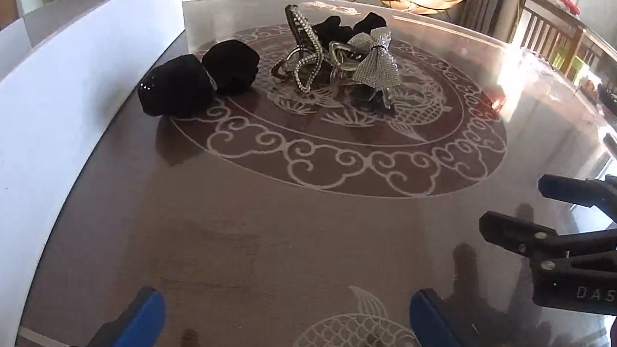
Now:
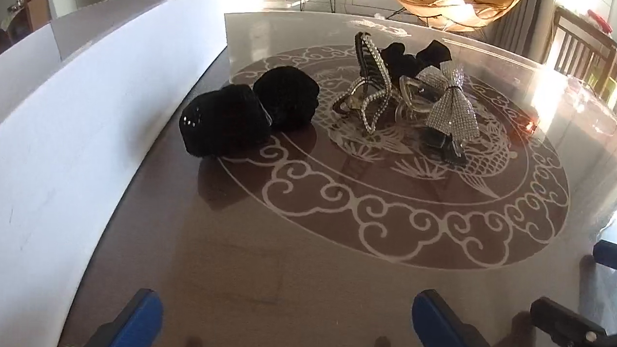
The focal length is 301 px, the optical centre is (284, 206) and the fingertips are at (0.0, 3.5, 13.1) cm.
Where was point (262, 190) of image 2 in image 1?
[206, 140]
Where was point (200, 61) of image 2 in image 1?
[158, 43]
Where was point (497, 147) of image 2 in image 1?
[430, 102]
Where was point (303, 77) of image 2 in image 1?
[246, 49]
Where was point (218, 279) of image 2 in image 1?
[167, 209]
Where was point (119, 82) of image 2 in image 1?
[85, 61]
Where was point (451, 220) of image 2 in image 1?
[376, 158]
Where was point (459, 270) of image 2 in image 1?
[382, 197]
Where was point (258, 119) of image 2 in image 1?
[204, 85]
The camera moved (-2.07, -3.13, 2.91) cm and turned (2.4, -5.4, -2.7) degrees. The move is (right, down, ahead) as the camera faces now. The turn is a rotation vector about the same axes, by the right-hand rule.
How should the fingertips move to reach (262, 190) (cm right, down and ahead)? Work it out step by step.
Same point in image 1: (206, 140)
Lens distortion: too large to triangulate
Depth by eye ≈ 18.8 cm
Right of the camera = (x − centre x) × depth / focal length = (262 − 284) × 18.8 / 301 = -1.4 cm
Down from the camera = (y − centre y) × depth / focal length = (190 − 206) × 18.8 / 301 = -1.0 cm
Offset = (right, down, depth) − fingertips = (-1.4, -1.0, 18.8) − (0.0, 3.5, 13.1) = (-1.4, -4.5, 5.7) cm
Would closing now pinch that exact spot? no
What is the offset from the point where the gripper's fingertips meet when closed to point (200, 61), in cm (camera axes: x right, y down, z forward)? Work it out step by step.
Same point in image 1: (158, 43)
Lens distortion: too large to triangulate
Depth by eye ≈ 28.7 cm
Right of the camera ≈ -9.1 cm
Down from the camera ≈ -15.6 cm
Offset = (right, down, depth) − fingertips = (-9.1, -15.6, 28.7) − (0.0, 3.5, 13.1) = (-9.1, -19.1, 15.6) cm
Would closing now pinch that exact spot? no
